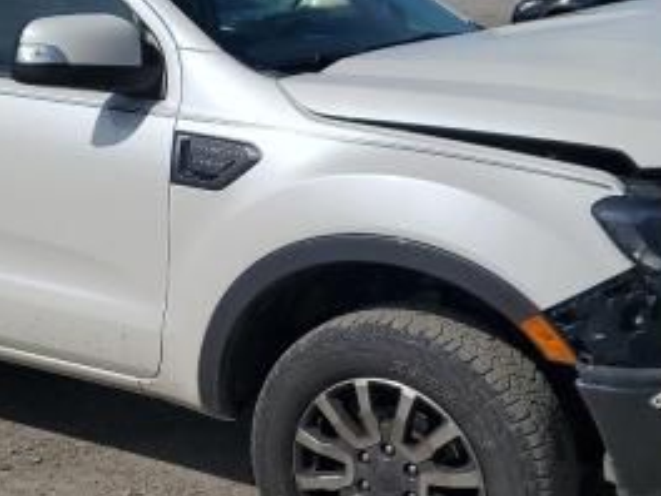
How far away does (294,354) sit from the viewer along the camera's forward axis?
3356mm

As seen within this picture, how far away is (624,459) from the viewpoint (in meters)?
3.03

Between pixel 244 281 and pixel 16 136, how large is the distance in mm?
838

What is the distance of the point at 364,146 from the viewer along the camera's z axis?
3.22 m

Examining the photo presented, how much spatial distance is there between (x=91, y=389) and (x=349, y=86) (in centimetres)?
222

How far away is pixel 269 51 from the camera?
3.65 metres

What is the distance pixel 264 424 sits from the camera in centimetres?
341

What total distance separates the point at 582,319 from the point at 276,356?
102 centimetres

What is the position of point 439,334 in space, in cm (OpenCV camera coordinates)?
(26, 21, 317)

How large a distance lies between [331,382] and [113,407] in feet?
5.91

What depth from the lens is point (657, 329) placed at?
2.96m

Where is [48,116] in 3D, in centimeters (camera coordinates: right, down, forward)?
(-79, -37, 362)

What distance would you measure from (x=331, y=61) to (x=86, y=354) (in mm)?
1083

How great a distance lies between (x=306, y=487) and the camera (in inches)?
133

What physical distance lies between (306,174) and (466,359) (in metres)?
0.60

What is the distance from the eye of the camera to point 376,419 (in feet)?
10.8

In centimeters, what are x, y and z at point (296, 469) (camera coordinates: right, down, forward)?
(-9, 57, 339)

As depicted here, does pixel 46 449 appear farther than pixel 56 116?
Yes

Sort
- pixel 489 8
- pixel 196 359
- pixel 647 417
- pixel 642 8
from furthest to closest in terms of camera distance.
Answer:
pixel 489 8, pixel 642 8, pixel 196 359, pixel 647 417

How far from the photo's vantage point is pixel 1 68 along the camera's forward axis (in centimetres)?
377

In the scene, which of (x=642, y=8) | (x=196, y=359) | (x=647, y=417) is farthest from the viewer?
(x=642, y=8)

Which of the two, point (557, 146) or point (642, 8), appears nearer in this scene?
point (557, 146)
